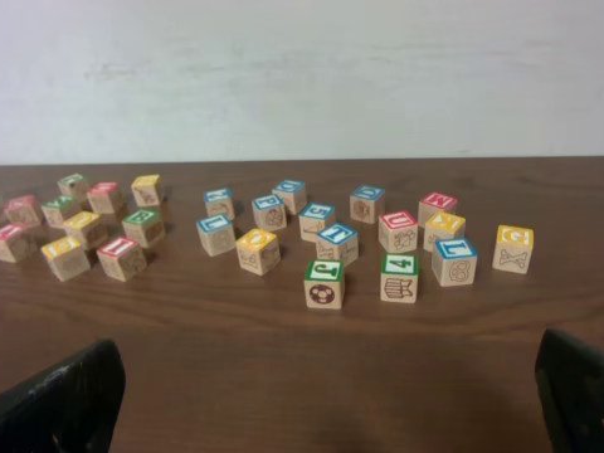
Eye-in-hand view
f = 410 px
Roughly how far is the point at (x=74, y=232) from the point at (x=351, y=92) in the actual scene in inches? Round it. Spell it out. -> Fifteen inches
How far away from the viewer does the point at (x=161, y=425) sit in inches? Round it. Spell it out. -> Eleven inches
depth of the point at (x=472, y=178)
I need it in inches. Round it. Spell it out. -> Twenty-one inches
Please report the distance between the lens and the point at (x=287, y=273). I need it in inches. Round it. Spell it out. -> Sixteen inches
